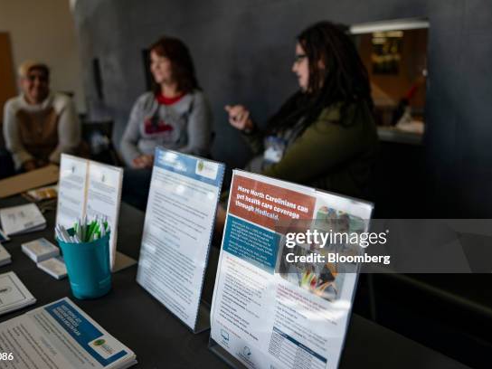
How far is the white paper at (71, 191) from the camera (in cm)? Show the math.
Opposite edges: (74, 156), (67, 228)
Real size ≈ 21.0 cm
Size in pixels = √((74 - 67)² + (228 - 156)²) = 72 px
Focal length ≈ 410 px
Depth = focal length · real size / size in pixels = 410 · 21.0 / 72 = 119.6 cm
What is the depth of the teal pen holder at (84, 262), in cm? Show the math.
Opposite edges: (84, 242), (84, 299)
Real size ≈ 12.9 cm
Size in pixels = 299 - 242 = 57 px
Depth = focal length · real size / size in pixels = 410 · 12.9 / 57 = 92.8 cm
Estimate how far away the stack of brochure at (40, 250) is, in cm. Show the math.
Opposite edges: (25, 254), (55, 245)
Real size ≈ 9.1 cm
Size in pixels = √((55 - 25)² + (254 - 245)²) = 31 px
Depth = focal length · real size / size in pixels = 410 · 9.1 / 31 = 120.4 cm
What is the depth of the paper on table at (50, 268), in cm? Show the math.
Opposite edges: (37, 267), (62, 258)
Real size ≈ 7.2 cm
Size in pixels = √((62 - 37)² + (267 - 258)²) = 27 px
Depth = focal length · real size / size in pixels = 410 · 7.2 / 27 = 109.3 cm
